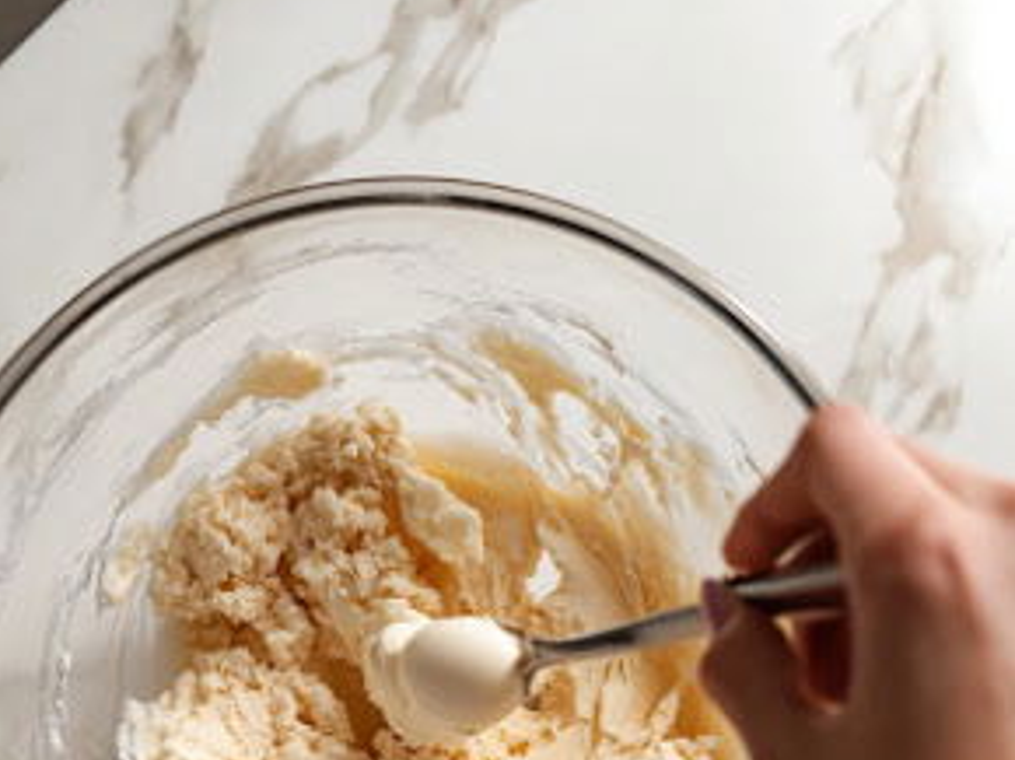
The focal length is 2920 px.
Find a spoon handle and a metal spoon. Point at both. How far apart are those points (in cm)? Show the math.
Spoon handle: pixel (691, 618), depth ≈ 65.5 cm
Metal spoon: pixel (512, 660), depth ≈ 68.9 cm
Difference across the image ≈ 4.0 cm
Depth difference = 68.9 − 65.5 = 3.4 cm
Straight-line distance = √(difference across the image² + depth difference²) = √(4.0² + 3.4²) = 5.2 cm
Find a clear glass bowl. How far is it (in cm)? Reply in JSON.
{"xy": [78, 656], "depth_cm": 75.2}
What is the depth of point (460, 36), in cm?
80.1
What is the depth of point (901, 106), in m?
0.803
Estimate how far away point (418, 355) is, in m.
0.760
